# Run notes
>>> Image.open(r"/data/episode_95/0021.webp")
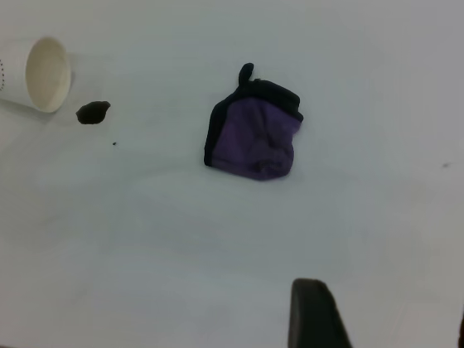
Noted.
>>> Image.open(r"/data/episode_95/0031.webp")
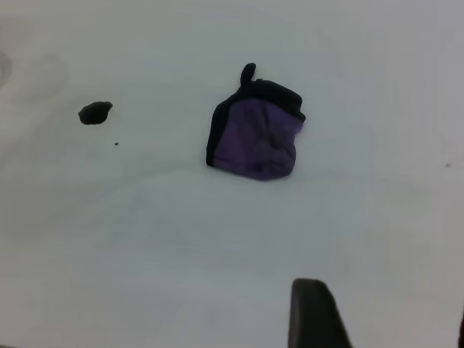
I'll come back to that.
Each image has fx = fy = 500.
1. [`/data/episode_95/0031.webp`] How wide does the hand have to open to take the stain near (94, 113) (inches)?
1.4 inches
